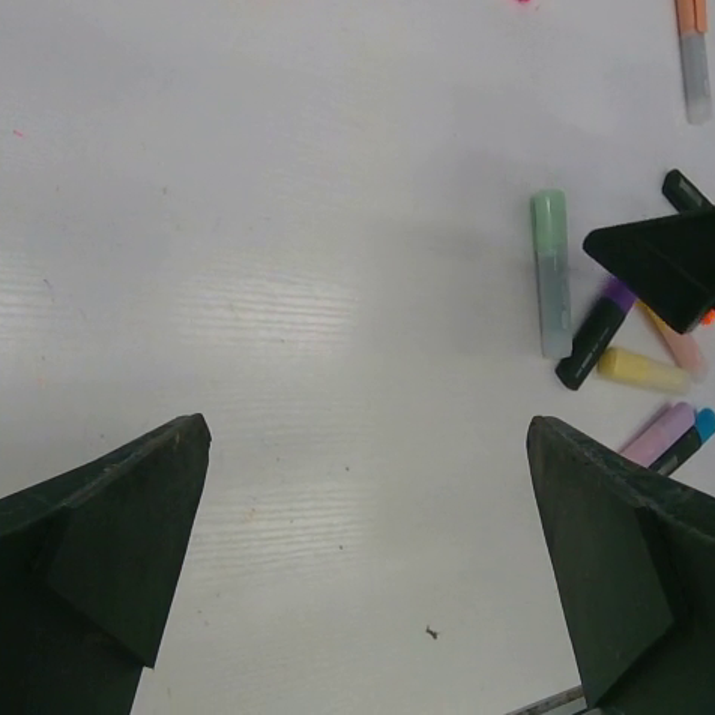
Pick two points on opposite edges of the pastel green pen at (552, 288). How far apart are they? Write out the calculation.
True size ≈ 11.8 cm
Endpoints: (548, 191), (556, 359)
Size in the image = √((556 - 548)² + (359 - 191)²) = 168 px
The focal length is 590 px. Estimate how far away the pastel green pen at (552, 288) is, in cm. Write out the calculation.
Distance = focal length × true size / size in the image = 590 × 11.8 / 168 = 41.4 cm
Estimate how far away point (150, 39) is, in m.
0.276
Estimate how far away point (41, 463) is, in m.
0.253
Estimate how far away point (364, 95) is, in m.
0.340
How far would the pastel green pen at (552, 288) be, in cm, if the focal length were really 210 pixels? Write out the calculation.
Distance = focal length × true size / size in the image = 210 × 11.8 / 168 = 14.8 cm
